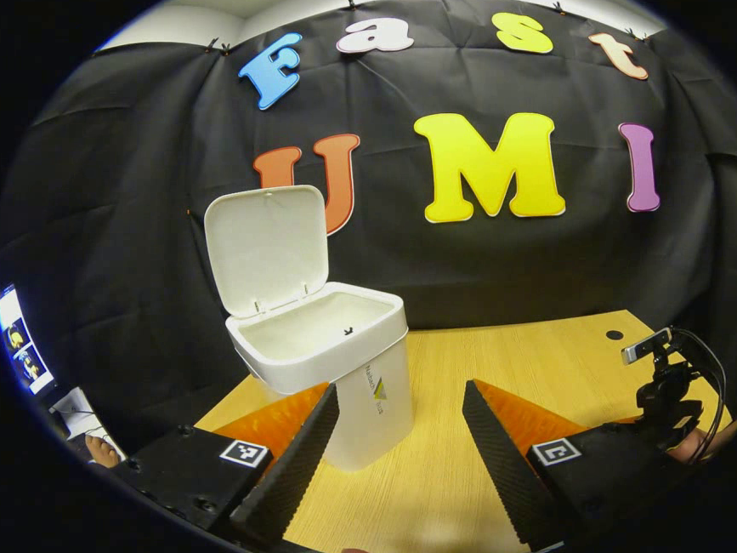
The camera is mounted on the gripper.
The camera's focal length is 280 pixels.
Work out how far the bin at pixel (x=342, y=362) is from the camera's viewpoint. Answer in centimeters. 26.6
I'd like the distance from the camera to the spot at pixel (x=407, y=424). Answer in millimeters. 392
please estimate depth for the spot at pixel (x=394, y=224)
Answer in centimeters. 63.7
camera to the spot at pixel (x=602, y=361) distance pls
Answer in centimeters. 41.7
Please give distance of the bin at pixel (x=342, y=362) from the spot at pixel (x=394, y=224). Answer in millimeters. 450
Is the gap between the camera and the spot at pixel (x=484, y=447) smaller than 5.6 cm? no
